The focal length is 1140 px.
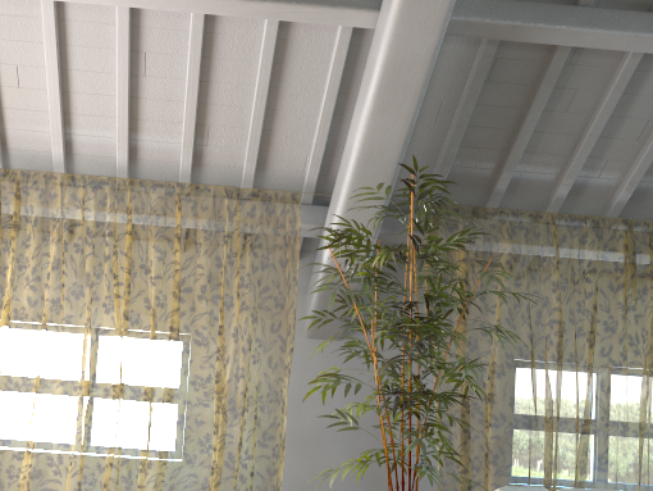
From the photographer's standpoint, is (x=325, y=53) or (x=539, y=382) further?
(x=539, y=382)

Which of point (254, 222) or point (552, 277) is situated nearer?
point (552, 277)

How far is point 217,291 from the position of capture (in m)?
14.5

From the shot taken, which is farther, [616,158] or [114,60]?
[616,158]

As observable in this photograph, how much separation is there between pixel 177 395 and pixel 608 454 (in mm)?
5249

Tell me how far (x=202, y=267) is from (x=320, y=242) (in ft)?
22.5

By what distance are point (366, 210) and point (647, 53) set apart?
1.89 meters

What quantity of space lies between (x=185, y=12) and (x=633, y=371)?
8.34m

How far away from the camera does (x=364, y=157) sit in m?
6.75

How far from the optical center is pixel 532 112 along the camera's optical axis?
7.23 metres

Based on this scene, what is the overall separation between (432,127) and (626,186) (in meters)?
1.45

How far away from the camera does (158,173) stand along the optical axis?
7766 mm

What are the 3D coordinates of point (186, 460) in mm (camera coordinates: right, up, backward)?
(-1752, -2692, -14028)

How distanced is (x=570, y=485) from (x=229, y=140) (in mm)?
6765

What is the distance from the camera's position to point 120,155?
24.6 feet

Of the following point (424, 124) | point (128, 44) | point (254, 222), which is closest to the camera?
point (128, 44)

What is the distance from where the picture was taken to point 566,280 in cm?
1299

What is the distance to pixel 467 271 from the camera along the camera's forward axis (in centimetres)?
1350

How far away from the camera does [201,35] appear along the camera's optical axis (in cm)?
663

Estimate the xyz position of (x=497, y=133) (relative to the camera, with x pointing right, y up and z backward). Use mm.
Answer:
(1096, 716, -7488)

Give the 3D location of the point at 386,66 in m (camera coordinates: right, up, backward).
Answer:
(0.31, 0.95, -6.14)

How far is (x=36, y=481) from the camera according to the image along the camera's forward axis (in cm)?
1455

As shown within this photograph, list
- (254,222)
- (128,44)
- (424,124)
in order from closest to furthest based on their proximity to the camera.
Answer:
(128,44) → (424,124) → (254,222)
